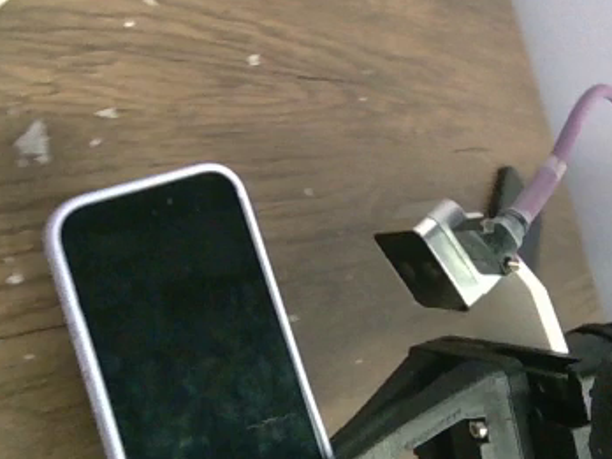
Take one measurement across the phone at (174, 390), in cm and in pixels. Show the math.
Actual span ≈ 7.5 cm
Edges: (95, 415), (298, 352)
Span in the image = √((298 - 95)² + (415 - 352)²) = 213 px
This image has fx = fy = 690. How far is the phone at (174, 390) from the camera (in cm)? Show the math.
Distance from the camera = focal length × actual span / span in the image = 690 × 7.5 / 213 = 24.3 cm
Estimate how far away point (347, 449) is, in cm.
25.4
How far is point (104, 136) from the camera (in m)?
0.319
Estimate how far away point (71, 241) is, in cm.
22.7
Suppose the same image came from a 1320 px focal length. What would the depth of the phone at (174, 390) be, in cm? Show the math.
Distance from the camera = focal length × actual span / span in the image = 1320 × 7.5 / 213 = 46.5 cm
